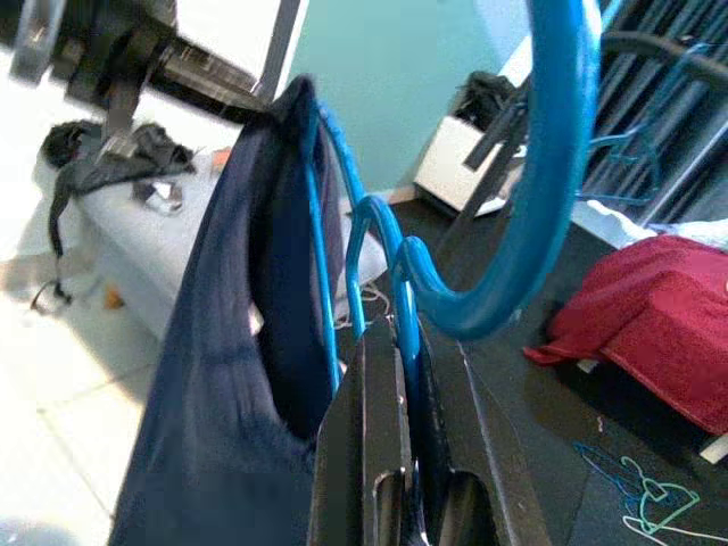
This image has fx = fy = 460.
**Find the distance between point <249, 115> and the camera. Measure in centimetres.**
It's roughly 21.3 cm from the lens.

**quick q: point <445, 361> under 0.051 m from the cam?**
No

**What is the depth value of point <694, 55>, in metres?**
About 0.389 m from the camera.

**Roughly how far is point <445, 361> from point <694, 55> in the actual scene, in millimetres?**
Roughly 454 mm in a straight line.

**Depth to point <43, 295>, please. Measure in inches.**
Maybe 39.6 in.

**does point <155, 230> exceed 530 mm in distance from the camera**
Yes

